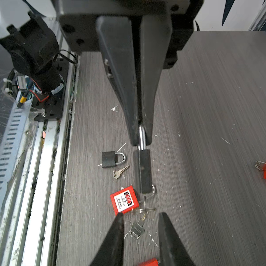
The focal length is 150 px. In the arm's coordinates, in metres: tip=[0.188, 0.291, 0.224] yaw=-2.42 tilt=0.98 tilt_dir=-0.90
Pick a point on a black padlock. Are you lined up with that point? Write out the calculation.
Black padlock: at (143, 170)
Going straight down, the gripper lands at: (132, 223)
Offset right in the picture ≈ 0.001 m
Offset up in the picture ≈ 0.027 m
Picture right, in the arm's axes = (cos(yaw), sin(yaw)) = (cos(-2.42), sin(-2.42)) = (-0.751, -0.661)
Picture up, in the arm's axes = (-sin(yaw), cos(yaw)) = (0.661, -0.751)
Move = offset right × picture right + offset up × picture up = 0.001 × (-0.751, -0.661) + 0.027 × (0.661, -0.751) = (0.017, -0.021) m
Goal = tip + move = (0.188, 0.291) + (0.017, -0.021) = (0.205, 0.270) m
Length of the move = √(0.017² + (-0.021)²) = 0.027 m
Lined up (within 0.02 m)? 0.027 ≥ 0.02, so no
